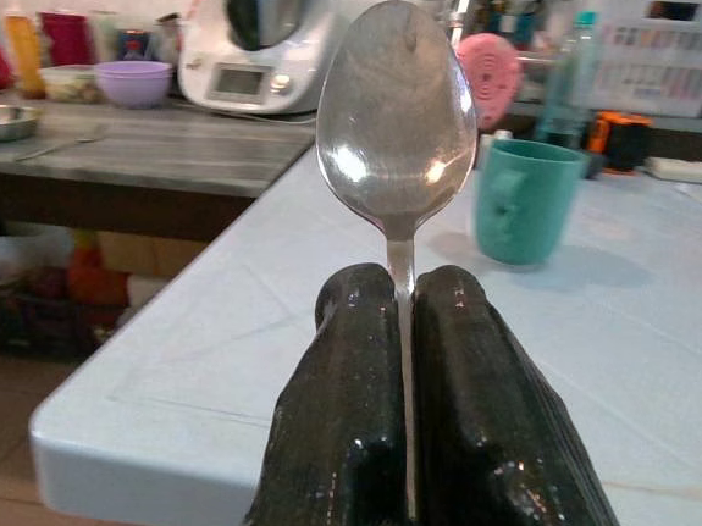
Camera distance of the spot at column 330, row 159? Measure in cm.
It's about 12.6cm away.
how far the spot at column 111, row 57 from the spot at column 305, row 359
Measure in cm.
Straight line: 135.3cm.
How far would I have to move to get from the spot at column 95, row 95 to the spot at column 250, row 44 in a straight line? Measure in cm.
Roughly 33.6cm.
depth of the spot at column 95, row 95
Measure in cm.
Around 99.1cm.
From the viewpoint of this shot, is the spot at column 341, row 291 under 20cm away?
Yes.
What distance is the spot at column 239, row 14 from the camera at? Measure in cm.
90.1cm.
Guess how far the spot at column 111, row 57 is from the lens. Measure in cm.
Roughly 118.6cm.
